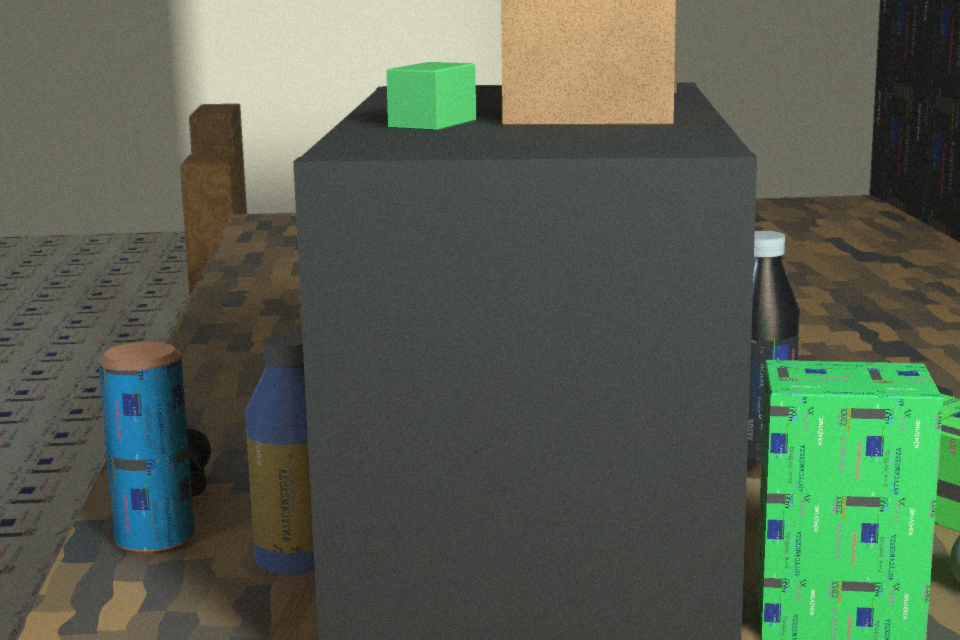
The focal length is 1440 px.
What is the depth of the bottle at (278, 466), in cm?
92.4
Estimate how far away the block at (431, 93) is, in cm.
82.6
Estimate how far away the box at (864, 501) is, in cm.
77.3
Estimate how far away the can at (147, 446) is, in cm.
95.1
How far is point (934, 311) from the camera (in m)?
1.508
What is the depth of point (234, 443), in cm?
115.9
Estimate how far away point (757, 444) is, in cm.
105.8
